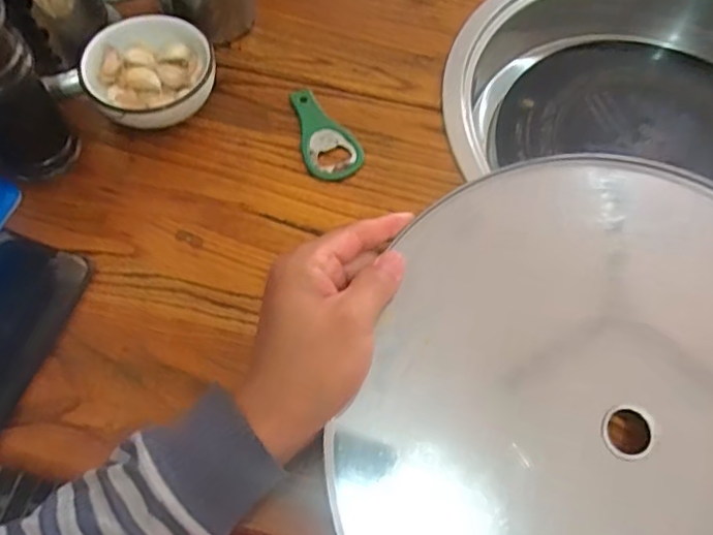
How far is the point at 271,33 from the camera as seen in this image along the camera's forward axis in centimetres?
53.5

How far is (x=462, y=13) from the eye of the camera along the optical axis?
1.798 feet

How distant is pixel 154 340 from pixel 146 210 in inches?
4.20

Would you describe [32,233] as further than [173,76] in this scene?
No

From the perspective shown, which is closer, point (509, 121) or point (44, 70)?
point (44, 70)

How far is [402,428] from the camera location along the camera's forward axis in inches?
21.98

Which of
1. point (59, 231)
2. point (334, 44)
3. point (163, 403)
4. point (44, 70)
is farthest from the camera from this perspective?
point (334, 44)

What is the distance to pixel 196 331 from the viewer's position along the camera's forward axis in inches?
15.67

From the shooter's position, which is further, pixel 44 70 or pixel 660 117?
pixel 660 117

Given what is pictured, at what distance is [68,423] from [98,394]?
0.024 metres

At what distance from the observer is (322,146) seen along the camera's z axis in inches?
18.44

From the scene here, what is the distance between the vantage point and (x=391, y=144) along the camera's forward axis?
47.7 centimetres

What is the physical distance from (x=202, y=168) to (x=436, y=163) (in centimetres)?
18.3

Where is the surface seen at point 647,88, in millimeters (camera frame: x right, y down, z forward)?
(281, -173, 572)

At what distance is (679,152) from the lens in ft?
1.804

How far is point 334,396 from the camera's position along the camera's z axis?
0.314 metres

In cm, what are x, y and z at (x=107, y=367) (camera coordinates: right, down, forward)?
(-16.0, 6.4, 38.1)

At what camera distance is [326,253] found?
33.4 cm

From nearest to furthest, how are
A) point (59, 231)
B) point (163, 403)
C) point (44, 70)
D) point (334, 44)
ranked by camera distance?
point (163, 403), point (59, 231), point (44, 70), point (334, 44)

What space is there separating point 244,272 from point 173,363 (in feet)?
0.260

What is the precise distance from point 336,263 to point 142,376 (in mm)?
152

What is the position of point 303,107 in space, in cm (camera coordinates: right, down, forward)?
(-4.4, -13.1, 48.7)

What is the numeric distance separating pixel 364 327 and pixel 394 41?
0.322 m
